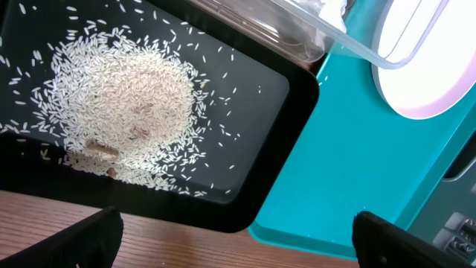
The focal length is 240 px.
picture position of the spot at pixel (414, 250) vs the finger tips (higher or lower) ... lower
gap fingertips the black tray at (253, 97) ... 181 mm
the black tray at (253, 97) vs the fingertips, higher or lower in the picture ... higher
